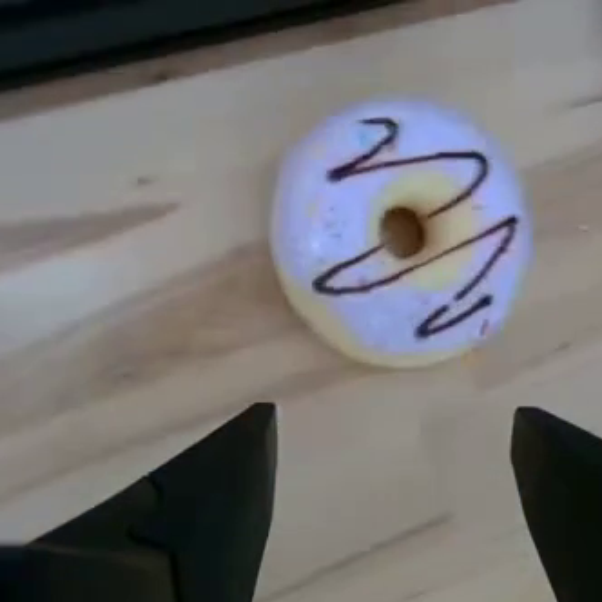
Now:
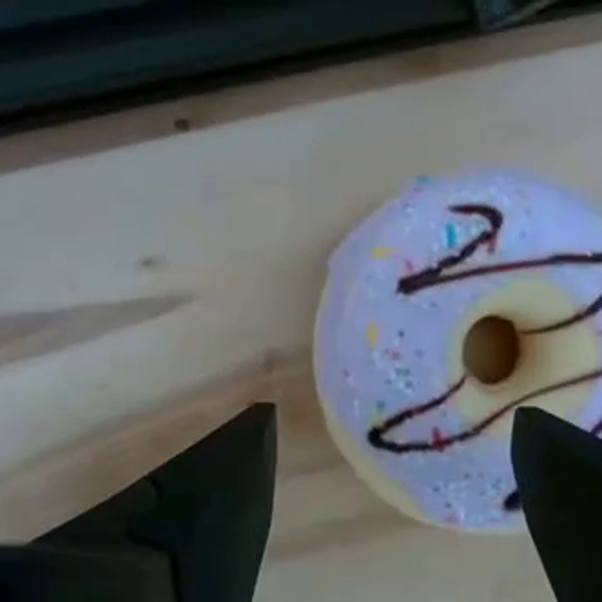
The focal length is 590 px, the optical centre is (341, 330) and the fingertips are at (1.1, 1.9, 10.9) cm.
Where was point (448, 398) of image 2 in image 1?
[370, 255]
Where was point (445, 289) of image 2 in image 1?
[361, 178]
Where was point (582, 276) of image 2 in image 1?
[459, 167]
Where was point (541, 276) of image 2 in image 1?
[430, 169]
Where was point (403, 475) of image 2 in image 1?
[341, 314]
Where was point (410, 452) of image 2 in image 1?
[344, 294]
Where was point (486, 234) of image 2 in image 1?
[388, 138]
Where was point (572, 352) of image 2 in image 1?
[456, 225]
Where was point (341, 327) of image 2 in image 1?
[289, 209]
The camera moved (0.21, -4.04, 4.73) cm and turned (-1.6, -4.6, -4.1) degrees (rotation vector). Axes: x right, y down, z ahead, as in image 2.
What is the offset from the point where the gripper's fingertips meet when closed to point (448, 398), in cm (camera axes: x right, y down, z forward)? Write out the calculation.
Match in image 1: (370, 255)
Lens distortion: small
Without the rotation = (370, 255) rotated by (1.6, 4.6, 4.1) degrees = (424, 242)
Shift in y = 242 - 398 = -156 px
Pixels from centre = 242 - 330 = -88 px
Depth = (focal length · move down - pixels from centre · move ahead) / shift = (590 · (-4.04) - (-88) · 4.73) / (-156) = (-2383.6 - (-416.24)) / (-156) = -1967.36 / (-156) = 12.6 cm
Right of the camera = (x - centre x) · depth / focal length = (448 - 341) · 12.6 / 590 = 2.3 cm
Down from the camera = (y - centre y) · depth / focal length = (398 - 330) · 12.6 / 590 = 1.5 cm
Offset = (right, down, depth) - fingertips = (2.3, 1.5, 12.6) - (1.1, 1.9, 10.9) = (1.2, -0.4, 1.7) cm
Between the fingers? no
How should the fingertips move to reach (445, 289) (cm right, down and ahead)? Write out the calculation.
Match in image 1: (361, 178)
Lens distortion: small
Without the rotation = (361, 178) rotated by (1.6, 4.6, 4.1) degrees = (421, 163)
Shift in y = 163 - 289 = -126 px
Pixels from centre = 163 - 330 = -167 px
Depth = (focal length · move down - pixels from centre · move ahead) / shift = (590 · (-4.04) - (-167) · 4.73) / (-126) = (-2383.6 - (-789.91)) / (-126) = -1593.69 / (-126) = 12.6 cm
Right of the camera = (x - centre x) · depth / focal length = (445 - 341) · 12.6 / 590 = 2.2 cm
Down from the camera = (y - centre y) · depth / focal length = (289 - 330) · 12.6 / 590 = -0.9 cm
Offset = (right, down, depth) - fingertips = (2.2, -0.9, 12.6) - (1.1, 1.9, 10.9) = (1.1, -2.8, 1.7) cm
Between the fingers? no
